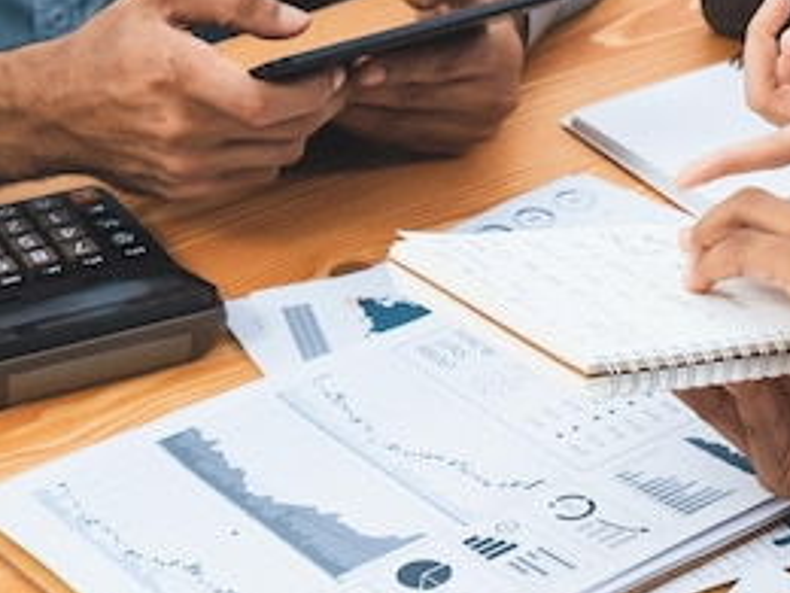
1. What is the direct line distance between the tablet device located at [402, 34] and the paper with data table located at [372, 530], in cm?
Around 27.9 centimeters.
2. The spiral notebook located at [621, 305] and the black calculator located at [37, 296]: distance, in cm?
Around 25.4 centimeters.
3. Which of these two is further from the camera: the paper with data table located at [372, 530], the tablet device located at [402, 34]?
The tablet device.
